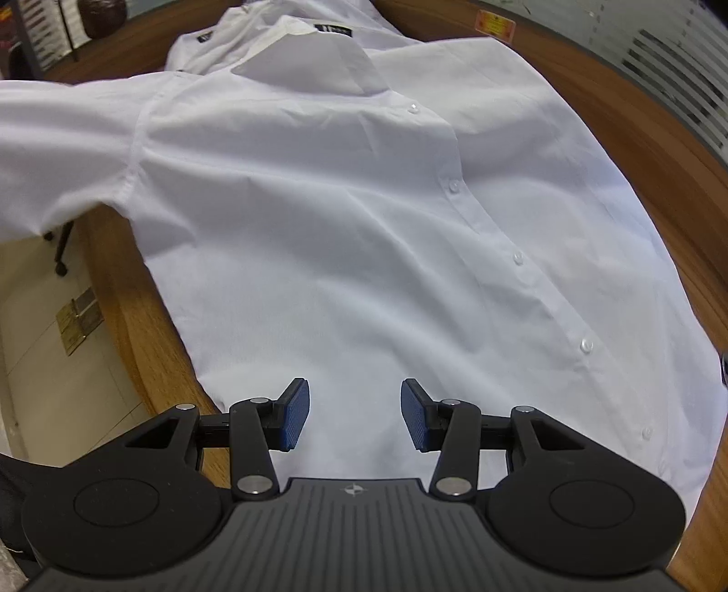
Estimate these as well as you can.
(1) Range to the white shirt at x=364, y=237? Roughly is fine.
Solution: Approximately 8 in
(2) Range to the spot at pixel x=463, y=107? Roughly is fine.
Solution: Approximately 9 in
(3) Range to the spot at pixel x=214, y=394? Roughly is fine.
Solution: Approximately 7 in
(4) Range to the spot at pixel x=625, y=430? Roughly is fine.
Solution: Approximately 7 in
(5) Range to the spot at pixel x=584, y=339? Roughly is fine.
Solution: Approximately 8 in
(6) Range to the spot at pixel x=265, y=346? Roughly is fine.
Solution: Approximately 8 in
(7) Would the spot at pixel x=346, y=236 be more than 4 in from the camera in this shot? Yes or no?
Solution: Yes
